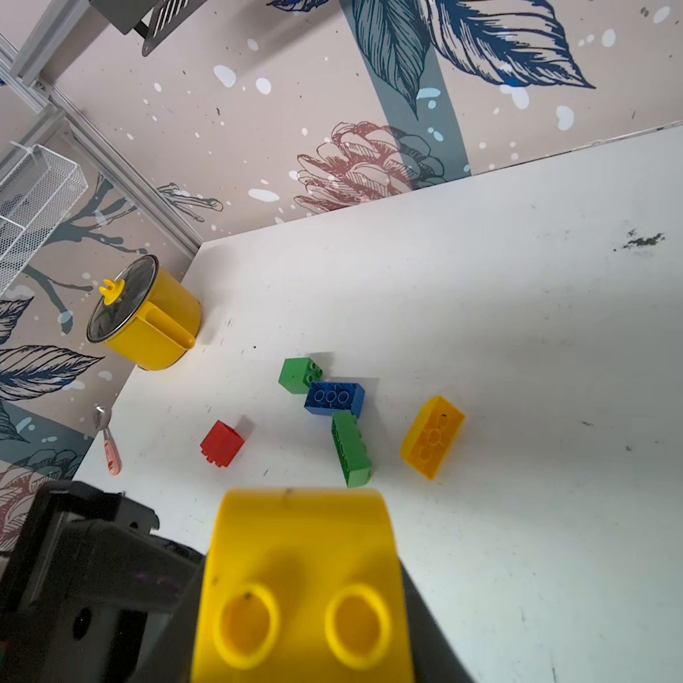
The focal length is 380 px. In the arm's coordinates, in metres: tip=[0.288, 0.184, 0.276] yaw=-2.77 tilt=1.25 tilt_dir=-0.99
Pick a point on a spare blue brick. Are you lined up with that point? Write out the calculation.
Spare blue brick: pixel (333, 396)
Where the gripper would land if it went straight down: (303, 556)
Error right in the picture ≈ -0.111 m (measured in the arm's xy plane; from this camera angle, the point appears right of the landing spot)
Error up in the picture ≈ 0.215 m
Picture right, in the arm's axes = (cos(yaw), sin(yaw)) = (cos(-2.77), sin(-2.77)) = (-0.932, -0.363)
Picture up, in the arm's axes = (-sin(yaw), cos(yaw)) = (0.363, -0.932)
Move = error right · picture right + error up · picture up = -0.111 · (-0.932, -0.363) + 0.215 · (0.363, -0.932) = (0.181, -0.160) m
New position = tip + move = (0.288, 0.184) + (0.181, -0.160) = (0.469, 0.024) m
Distance to move = √(0.181² + (-0.160)²) = 0.242 m
Lined up (within 0.02 m)? 0.242 ≥ 0.02, so no
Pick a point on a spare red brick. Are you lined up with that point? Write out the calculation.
Spare red brick: pixel (222, 442)
Where the gripper would land if it went straight down: (303, 556)
Error right in the picture ≈ -0.267 m
Error up in the picture ≈ 0.203 m
Picture right, in the arm's axes = (cos(yaw), sin(yaw)) = (cos(-2.77), sin(-2.77)) = (-0.932, -0.363)
Picture up, in the arm's axes = (-sin(yaw), cos(yaw)) = (0.363, -0.932)
Move = error right · picture right + error up · picture up = -0.267 · (-0.932, -0.363) + 0.203 · (0.363, -0.932) = (0.323, -0.092) m
New position = tip + move = (0.288, 0.184) + (0.323, -0.092) = (0.611, 0.092) m
Distance to move = √(0.323² + (-0.092)²) = 0.336 m
Lined up (within 0.02 m)? 0.336 ≥ 0.02, so no
